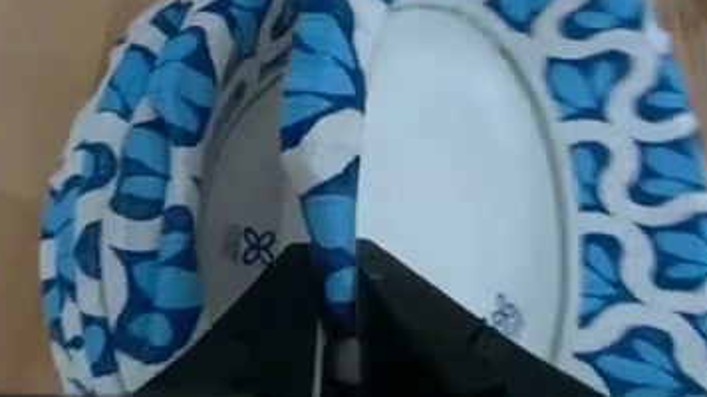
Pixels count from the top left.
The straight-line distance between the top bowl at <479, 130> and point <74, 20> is 0.135 metres.
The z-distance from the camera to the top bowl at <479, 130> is 0.162 metres.
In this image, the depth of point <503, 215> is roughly 0.165 metres.
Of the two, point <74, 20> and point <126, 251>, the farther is point <74, 20>.
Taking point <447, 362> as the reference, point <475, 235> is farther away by 0.092 metres.
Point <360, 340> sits 0.089 metres from the camera.
